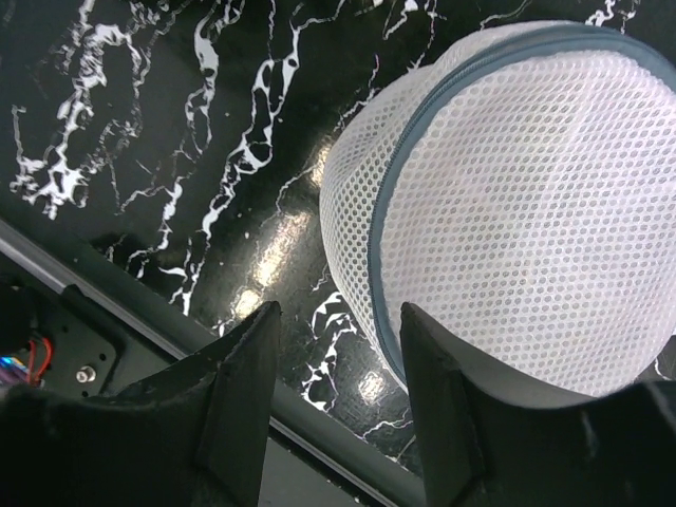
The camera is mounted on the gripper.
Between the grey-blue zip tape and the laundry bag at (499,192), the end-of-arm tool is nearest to the laundry bag.
